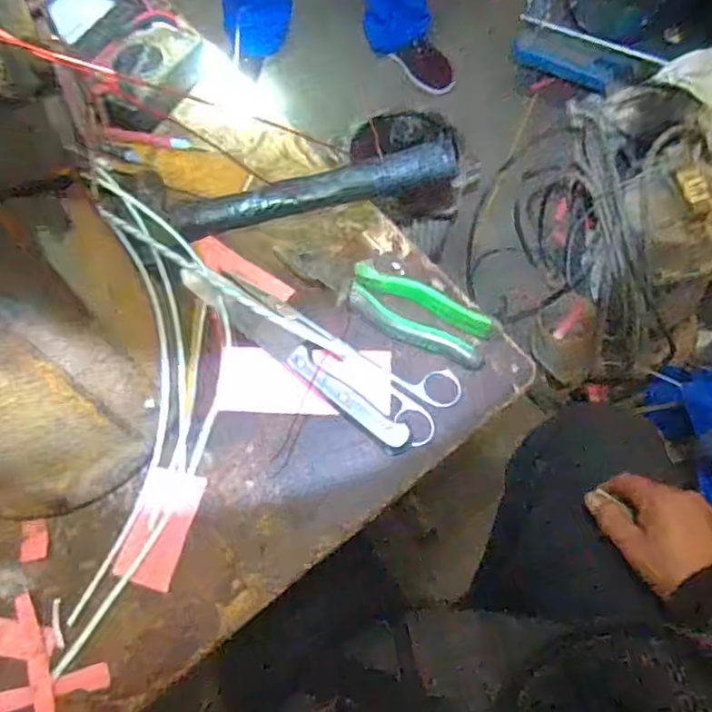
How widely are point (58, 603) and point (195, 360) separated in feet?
0.630

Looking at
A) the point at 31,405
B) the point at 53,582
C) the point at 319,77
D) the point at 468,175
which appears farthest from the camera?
the point at 319,77

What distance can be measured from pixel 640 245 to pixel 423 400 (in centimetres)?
51.2

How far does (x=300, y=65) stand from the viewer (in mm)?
1620

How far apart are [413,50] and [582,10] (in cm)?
39.6

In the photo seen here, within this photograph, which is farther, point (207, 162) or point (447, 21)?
point (447, 21)

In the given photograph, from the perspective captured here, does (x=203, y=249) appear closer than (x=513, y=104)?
Yes

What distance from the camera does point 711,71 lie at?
1.036 m

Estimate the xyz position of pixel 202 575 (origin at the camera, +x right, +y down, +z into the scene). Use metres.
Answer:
(-0.106, 0.152, 0.409)

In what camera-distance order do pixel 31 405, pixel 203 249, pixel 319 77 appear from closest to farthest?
pixel 31 405, pixel 203 249, pixel 319 77

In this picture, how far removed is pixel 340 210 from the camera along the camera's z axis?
21.08 inches

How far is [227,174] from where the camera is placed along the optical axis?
0.547m

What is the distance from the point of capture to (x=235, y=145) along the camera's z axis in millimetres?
563

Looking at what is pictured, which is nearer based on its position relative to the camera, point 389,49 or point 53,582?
point 53,582

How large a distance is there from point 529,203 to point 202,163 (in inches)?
33.48

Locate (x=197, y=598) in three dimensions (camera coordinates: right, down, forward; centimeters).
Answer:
(-10.8, 16.5, 40.3)

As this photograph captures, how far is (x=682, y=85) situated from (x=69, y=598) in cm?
116.0

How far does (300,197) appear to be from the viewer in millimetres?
510

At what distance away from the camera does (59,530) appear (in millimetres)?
420

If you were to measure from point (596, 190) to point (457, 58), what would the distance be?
72.2 centimetres

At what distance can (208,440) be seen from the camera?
0.445 m

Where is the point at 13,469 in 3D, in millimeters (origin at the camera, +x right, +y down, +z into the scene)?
(-220, 73, 380)

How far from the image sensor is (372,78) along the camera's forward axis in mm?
1607
